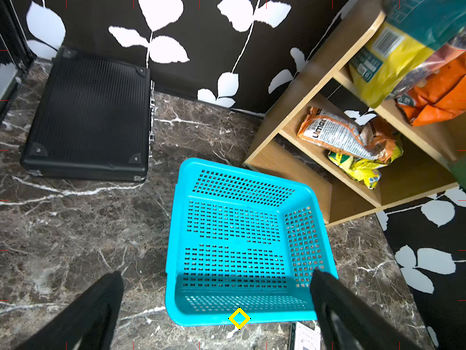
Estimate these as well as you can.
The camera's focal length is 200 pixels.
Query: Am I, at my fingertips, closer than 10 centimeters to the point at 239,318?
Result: No.
